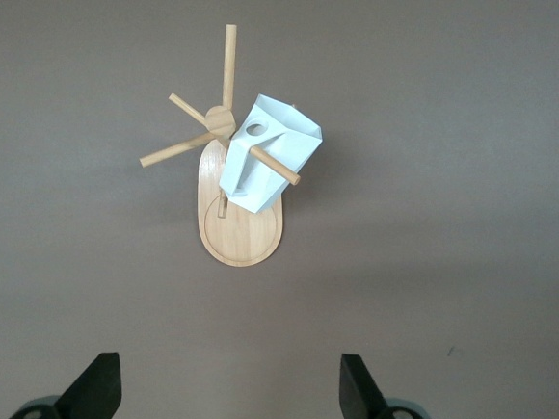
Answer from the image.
From where this photo was taken, how far away is the cup near (296, 145) in mm?
around 366 millimetres

Is the cup near (296, 145) to the gripper's left or to its right?
right

Do the fingers need to come up or go down in the wrist cam's view to aim at the cup near (296, 145)?
up

